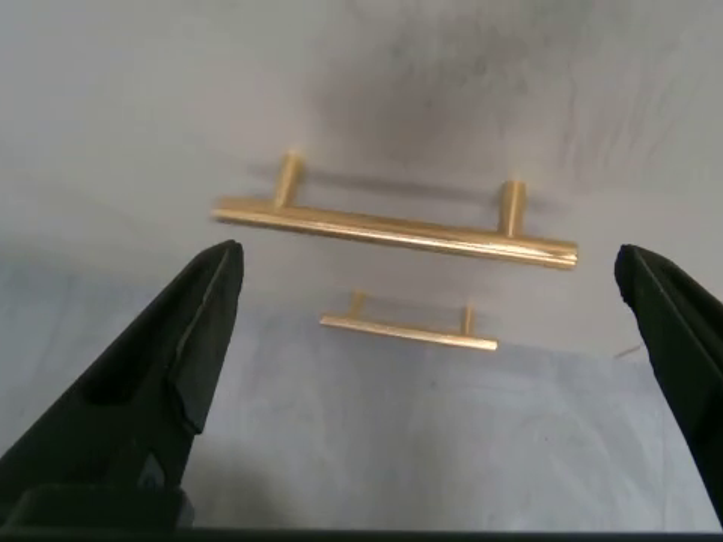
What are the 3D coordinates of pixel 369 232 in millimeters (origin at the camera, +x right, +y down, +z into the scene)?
(4, -15, 195)

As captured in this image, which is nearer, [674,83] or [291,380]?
[674,83]

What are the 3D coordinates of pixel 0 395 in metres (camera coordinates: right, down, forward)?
(-0.442, 0.153, 0.636)

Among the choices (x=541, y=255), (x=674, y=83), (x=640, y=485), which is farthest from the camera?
(x=640, y=485)

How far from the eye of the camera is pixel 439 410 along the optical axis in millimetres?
543

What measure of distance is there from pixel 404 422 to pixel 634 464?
247 millimetres

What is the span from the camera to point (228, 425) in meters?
0.577

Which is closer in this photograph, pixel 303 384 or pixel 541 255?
pixel 541 255

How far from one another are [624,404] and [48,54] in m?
0.566

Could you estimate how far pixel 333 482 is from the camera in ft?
1.765

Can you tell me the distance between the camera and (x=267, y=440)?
56.3cm

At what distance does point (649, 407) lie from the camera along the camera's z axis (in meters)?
0.513

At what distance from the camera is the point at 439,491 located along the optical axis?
518 millimetres

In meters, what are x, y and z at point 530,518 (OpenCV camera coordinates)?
(0.175, 0.256, 0.496)

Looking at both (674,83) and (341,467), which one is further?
(341,467)

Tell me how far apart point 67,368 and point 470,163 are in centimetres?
62.9

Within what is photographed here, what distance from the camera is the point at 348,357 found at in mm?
578

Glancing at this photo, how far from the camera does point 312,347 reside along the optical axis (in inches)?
23.18

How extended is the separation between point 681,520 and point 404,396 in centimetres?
30.9

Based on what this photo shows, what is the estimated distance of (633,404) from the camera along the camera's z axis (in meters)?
0.516

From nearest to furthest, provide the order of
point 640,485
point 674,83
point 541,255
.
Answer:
point 674,83 < point 541,255 < point 640,485

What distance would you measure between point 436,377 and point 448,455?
8.4 cm

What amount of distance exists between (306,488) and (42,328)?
1.295 feet
